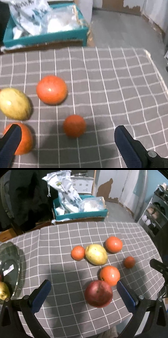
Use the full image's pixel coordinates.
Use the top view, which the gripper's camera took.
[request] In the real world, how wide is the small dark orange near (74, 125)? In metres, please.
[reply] ~0.05 meters
